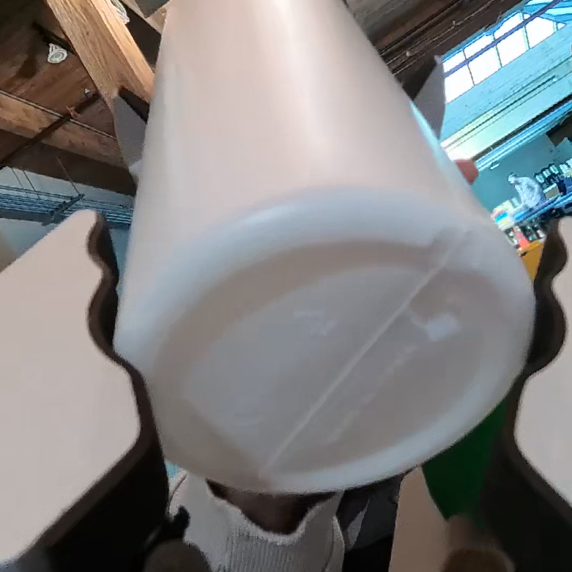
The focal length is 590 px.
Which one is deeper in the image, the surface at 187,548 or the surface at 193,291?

The surface at 193,291.

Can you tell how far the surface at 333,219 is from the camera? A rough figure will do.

Estimated at 0.09 metres.

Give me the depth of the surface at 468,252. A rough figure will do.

0.09 metres from the camera.

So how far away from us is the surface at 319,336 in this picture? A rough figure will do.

I'd say 0.10 metres.

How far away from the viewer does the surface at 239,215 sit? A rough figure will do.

Depth: 0.09 metres.

